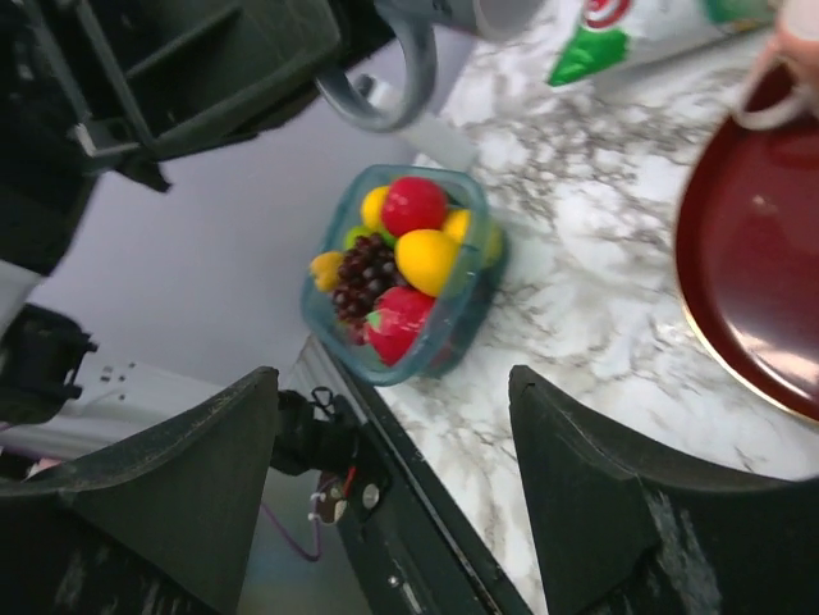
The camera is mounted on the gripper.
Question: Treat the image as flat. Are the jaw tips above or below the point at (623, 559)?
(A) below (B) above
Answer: B

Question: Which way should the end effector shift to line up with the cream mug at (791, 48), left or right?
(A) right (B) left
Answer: A

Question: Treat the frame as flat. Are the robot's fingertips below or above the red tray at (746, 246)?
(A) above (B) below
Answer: B

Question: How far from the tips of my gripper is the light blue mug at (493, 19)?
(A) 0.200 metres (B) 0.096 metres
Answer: B

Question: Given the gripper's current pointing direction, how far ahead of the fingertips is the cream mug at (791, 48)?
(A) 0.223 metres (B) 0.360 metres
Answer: A

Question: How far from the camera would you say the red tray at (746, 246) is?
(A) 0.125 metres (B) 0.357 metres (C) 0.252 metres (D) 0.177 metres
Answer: B

